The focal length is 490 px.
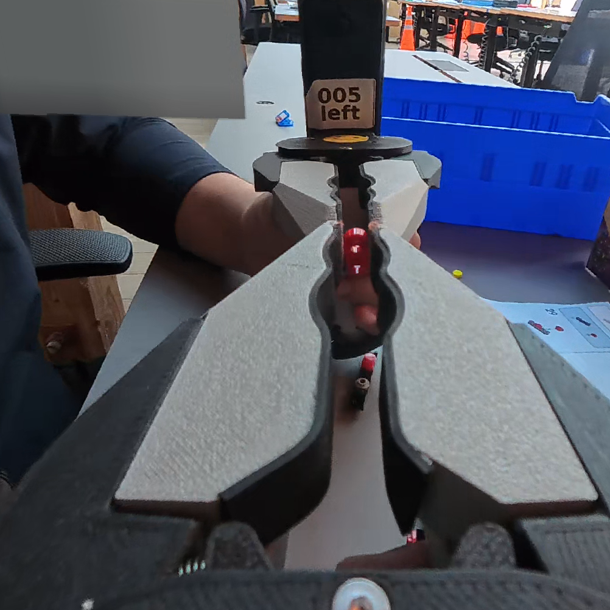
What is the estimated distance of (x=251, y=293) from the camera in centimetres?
10.5

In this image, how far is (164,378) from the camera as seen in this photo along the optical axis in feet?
0.28

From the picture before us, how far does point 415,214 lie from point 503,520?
5.23 inches

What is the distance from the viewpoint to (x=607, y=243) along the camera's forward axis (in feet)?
1.23

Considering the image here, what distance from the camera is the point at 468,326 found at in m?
0.09

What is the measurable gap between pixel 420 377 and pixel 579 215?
17.21 inches

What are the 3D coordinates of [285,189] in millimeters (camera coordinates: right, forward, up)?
(-7, 194, 47)

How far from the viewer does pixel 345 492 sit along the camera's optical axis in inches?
9.34

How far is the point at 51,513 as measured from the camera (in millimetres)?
68

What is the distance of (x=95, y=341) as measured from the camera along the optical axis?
4.151 feet

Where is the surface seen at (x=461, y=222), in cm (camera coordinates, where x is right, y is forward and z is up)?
(15.8, 47.3, 8.4)

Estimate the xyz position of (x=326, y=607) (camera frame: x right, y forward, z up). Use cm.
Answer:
(0.3, 5.3, -3.1)

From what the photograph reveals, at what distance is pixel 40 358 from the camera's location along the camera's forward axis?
346 mm

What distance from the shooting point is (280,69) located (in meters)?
1.33
